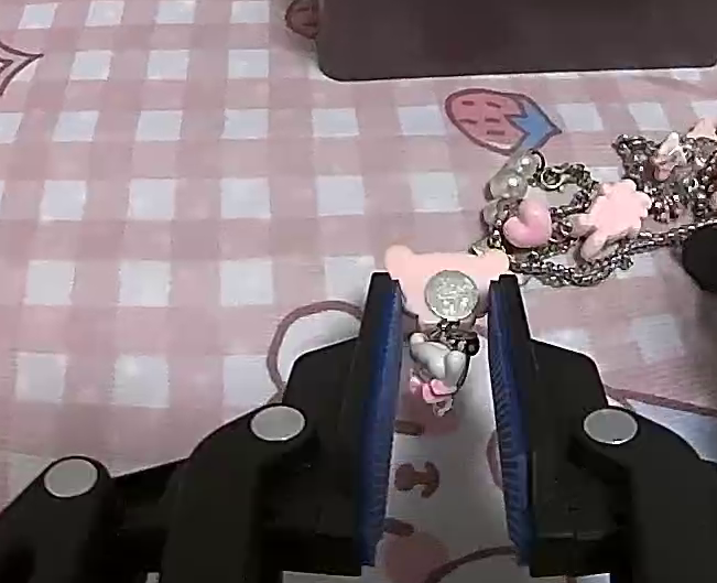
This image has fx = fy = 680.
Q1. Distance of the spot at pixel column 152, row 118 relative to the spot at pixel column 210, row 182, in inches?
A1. 1.1 in

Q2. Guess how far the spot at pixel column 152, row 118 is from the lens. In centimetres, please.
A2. 17.6 cm

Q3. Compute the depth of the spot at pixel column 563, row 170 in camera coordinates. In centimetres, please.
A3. 17.7 cm

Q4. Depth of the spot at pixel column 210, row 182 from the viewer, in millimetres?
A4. 168 mm

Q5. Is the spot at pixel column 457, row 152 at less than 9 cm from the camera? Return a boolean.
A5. False

